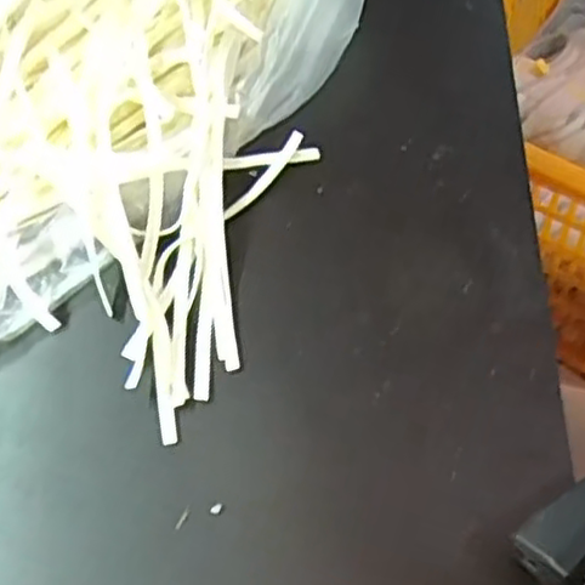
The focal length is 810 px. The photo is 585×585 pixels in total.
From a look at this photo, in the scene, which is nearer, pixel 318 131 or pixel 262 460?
pixel 262 460

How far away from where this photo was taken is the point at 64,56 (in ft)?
1.50

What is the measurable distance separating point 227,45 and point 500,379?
240 mm

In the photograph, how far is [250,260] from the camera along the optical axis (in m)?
0.43

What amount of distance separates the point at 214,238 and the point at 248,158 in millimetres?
53

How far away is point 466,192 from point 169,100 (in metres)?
0.17

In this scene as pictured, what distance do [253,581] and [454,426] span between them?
117 millimetres

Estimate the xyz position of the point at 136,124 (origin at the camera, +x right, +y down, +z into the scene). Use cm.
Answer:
(-8.2, -9.0, 46.0)

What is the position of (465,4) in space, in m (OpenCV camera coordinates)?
(0.106, -0.173, 0.492)

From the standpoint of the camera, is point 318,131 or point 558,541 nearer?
point 558,541

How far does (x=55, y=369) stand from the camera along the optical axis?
41.4 cm

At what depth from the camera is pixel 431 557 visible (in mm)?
349

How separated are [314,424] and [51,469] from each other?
0.402 feet

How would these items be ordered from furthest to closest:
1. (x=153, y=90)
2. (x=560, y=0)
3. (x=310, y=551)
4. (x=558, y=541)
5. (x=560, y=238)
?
(x=560, y=0) → (x=560, y=238) → (x=153, y=90) → (x=310, y=551) → (x=558, y=541)

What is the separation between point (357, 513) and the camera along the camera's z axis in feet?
1.20

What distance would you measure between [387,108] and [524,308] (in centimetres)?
14.7

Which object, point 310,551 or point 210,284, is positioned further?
point 210,284

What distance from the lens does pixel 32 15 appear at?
1.513 ft

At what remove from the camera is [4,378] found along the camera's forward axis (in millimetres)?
420

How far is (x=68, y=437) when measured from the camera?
390 millimetres

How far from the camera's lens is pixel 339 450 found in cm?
38.1

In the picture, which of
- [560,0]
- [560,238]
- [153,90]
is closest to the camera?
[153,90]

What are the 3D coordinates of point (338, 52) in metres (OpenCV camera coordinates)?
(0.027, -0.132, 0.460)
